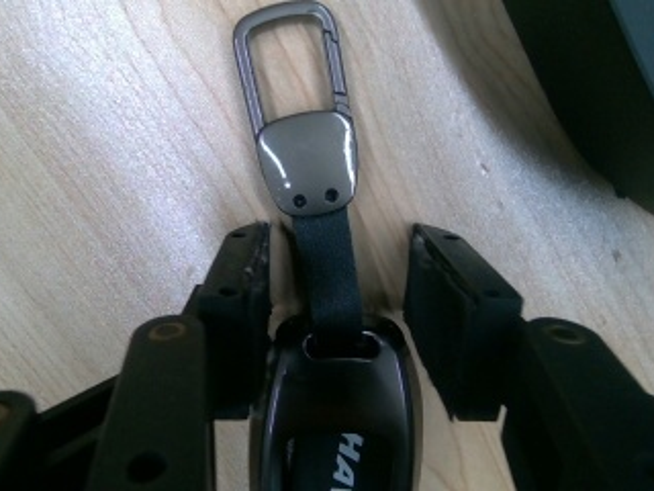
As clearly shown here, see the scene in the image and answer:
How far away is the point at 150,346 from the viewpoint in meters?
0.064

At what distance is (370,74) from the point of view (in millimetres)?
96

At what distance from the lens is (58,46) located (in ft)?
0.297

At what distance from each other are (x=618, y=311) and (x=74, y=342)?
5.38 inches

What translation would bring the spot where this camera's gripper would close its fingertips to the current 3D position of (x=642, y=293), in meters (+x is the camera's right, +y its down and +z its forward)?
(0.075, 0.003, 0.000)

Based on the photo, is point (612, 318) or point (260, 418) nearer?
point (260, 418)

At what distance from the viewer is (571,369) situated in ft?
0.205

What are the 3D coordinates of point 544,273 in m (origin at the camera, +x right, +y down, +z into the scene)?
(0.052, 0.007, 0.110)

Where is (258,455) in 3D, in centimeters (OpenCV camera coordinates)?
(-1.4, 4.1, 8.6)

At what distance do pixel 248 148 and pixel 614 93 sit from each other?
7.0cm

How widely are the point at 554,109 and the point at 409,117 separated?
3.1 cm

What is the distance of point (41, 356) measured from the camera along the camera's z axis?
0.109m

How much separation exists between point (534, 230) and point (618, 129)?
0.030 m

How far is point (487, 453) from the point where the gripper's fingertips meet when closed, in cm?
6.4

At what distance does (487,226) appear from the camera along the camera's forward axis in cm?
10.6

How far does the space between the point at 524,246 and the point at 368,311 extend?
0.040 m

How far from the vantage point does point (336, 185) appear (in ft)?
0.272

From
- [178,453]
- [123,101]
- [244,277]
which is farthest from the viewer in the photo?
[123,101]

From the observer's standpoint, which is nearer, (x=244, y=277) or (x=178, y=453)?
(x=178, y=453)

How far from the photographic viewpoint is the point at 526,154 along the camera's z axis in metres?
0.102

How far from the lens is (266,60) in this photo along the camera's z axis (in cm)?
9.4

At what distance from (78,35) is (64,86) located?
11mm

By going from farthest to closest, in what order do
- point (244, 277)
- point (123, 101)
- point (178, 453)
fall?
point (123, 101) > point (244, 277) > point (178, 453)

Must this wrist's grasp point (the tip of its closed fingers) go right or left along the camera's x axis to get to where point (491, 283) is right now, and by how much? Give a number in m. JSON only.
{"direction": "right", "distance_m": 0.024}

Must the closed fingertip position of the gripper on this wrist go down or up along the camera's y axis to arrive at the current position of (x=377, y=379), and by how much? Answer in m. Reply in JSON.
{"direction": "down", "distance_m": 0.017}

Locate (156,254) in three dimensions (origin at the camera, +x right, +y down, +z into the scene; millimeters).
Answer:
(-41, 2, 104)
